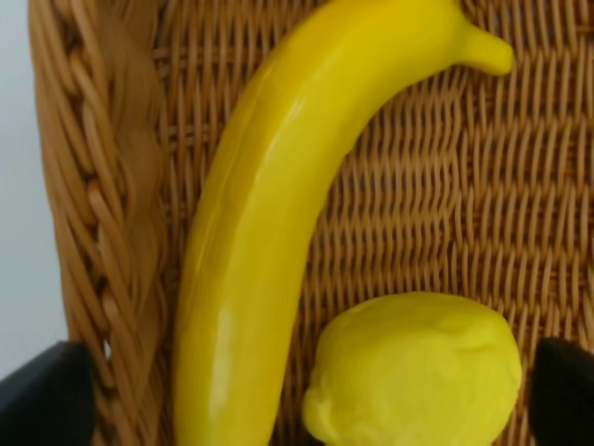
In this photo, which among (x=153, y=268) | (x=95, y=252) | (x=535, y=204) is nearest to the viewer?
(x=95, y=252)

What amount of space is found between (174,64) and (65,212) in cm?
6.8

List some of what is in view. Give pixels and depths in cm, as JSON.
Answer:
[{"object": "lemon", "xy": [413, 372], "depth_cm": 17.5}, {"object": "banana", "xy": [277, 214], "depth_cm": 15.9}]

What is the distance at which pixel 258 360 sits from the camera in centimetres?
16.4

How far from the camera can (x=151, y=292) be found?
0.162m

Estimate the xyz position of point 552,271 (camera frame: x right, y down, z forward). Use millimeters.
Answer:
(99, 17, 219)

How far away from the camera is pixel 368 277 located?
219 mm

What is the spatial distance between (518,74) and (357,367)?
12.8cm

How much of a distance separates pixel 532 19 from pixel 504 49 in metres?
0.015

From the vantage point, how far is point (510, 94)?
0.709 feet

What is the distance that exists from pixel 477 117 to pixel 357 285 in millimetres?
83

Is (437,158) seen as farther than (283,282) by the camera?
Yes

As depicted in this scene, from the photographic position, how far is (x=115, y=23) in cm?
12.5

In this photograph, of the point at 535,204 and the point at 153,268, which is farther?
the point at 535,204

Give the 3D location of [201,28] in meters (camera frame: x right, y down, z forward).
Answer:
(-0.029, -0.060, 0.171)

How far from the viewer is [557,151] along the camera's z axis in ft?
0.696

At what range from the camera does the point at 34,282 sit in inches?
7.30

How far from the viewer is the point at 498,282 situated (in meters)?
0.228
